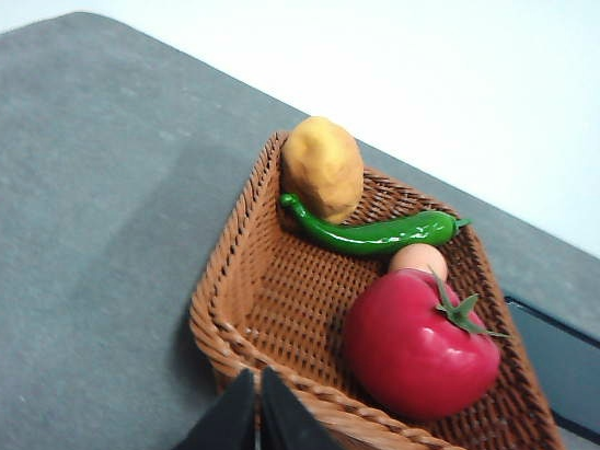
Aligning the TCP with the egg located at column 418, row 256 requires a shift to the right.
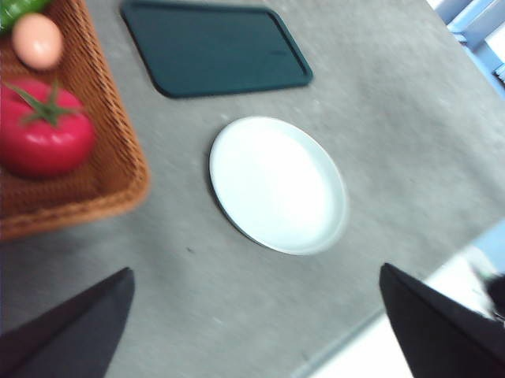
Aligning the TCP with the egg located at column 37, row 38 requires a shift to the left.
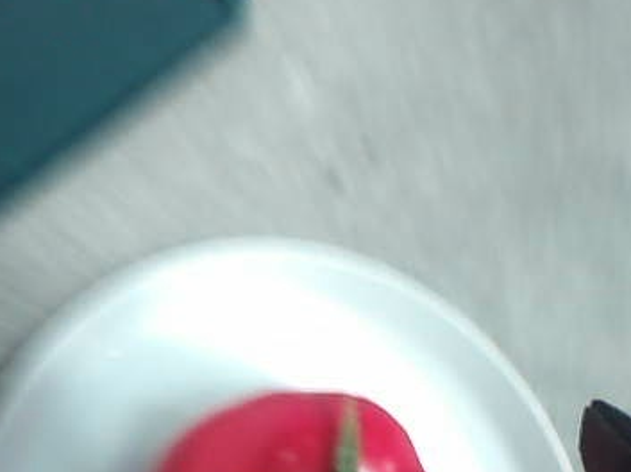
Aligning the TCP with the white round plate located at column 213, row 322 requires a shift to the left.
